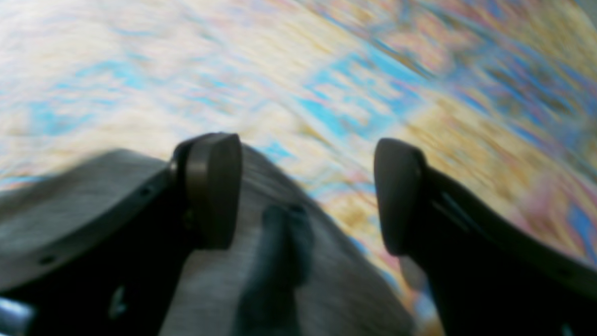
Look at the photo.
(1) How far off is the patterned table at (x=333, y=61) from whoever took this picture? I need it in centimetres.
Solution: Approximately 23.9 cm.
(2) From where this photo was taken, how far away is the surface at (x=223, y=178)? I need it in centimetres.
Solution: 9.2 cm.
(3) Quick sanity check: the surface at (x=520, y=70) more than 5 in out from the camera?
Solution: Yes
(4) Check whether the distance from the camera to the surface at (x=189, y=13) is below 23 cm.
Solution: No
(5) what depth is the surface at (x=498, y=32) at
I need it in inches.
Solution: Roughly 9.2 in from the viewpoint.
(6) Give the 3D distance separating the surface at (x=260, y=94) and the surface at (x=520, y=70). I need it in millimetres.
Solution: Just about 204 mm.
